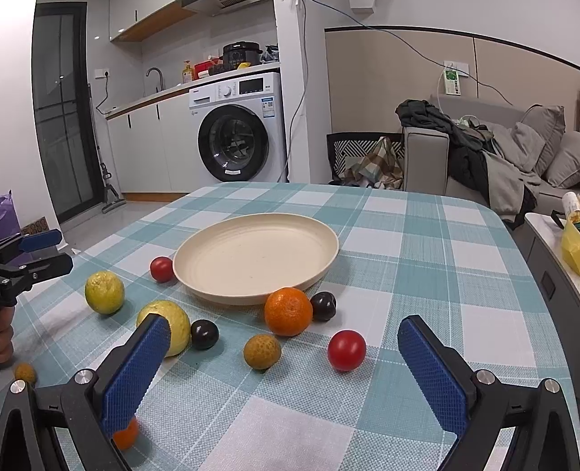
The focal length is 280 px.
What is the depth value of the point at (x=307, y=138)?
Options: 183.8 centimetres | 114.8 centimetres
183.8 centimetres
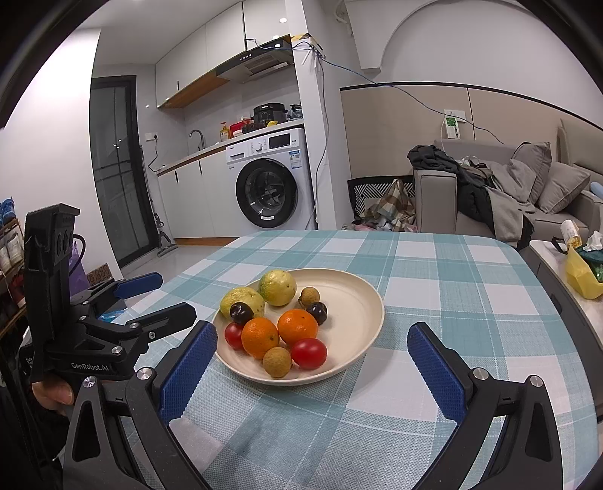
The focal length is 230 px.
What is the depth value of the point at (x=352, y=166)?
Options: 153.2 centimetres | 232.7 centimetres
232.7 centimetres
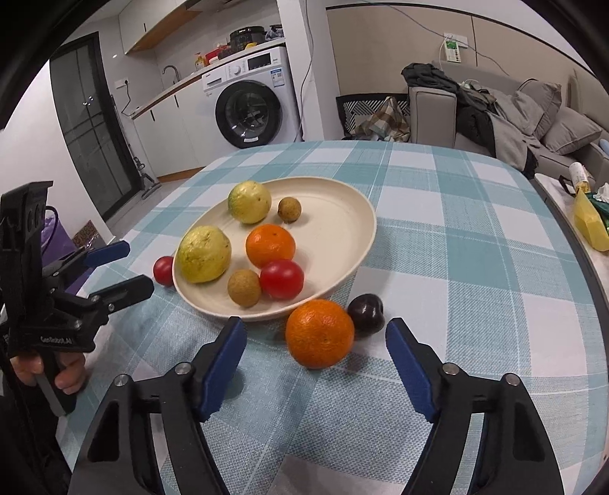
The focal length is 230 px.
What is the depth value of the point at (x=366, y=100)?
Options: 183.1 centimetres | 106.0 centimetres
183.1 centimetres
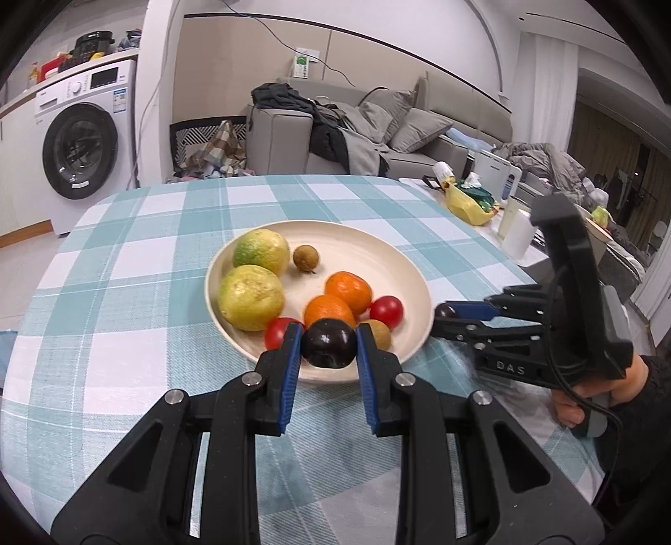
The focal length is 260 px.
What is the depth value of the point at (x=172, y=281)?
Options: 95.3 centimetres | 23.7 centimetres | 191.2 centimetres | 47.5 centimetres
23.7 centimetres
